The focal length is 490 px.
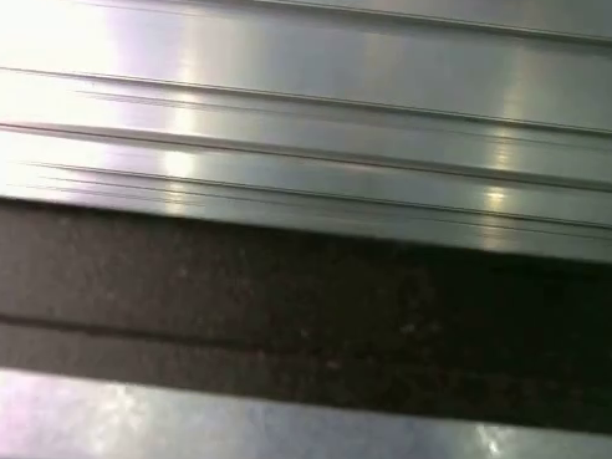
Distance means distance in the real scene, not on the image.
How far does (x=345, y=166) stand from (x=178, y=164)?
0.075m

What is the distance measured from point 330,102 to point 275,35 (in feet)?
0.122

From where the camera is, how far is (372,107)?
0.711ft

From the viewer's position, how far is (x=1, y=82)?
0.702 ft

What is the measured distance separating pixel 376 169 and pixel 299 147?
0.036 metres

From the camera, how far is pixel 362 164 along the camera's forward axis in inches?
8.79

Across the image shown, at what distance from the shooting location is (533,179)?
8.79 inches

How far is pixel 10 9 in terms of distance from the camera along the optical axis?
20.9cm

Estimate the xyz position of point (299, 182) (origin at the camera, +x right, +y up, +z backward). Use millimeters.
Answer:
(-3, 22, -224)

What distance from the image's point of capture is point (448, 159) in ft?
0.732

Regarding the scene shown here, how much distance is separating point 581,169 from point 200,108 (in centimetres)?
17.3

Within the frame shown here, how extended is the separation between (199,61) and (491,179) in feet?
0.463

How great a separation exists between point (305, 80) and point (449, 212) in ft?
0.290

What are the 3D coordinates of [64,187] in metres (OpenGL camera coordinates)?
(-0.110, 0.019, -0.222)

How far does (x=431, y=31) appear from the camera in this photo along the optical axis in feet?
0.689

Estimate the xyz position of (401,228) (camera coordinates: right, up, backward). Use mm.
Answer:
(44, 1, -229)

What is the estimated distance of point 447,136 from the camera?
0.220 m

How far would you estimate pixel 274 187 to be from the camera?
224 millimetres
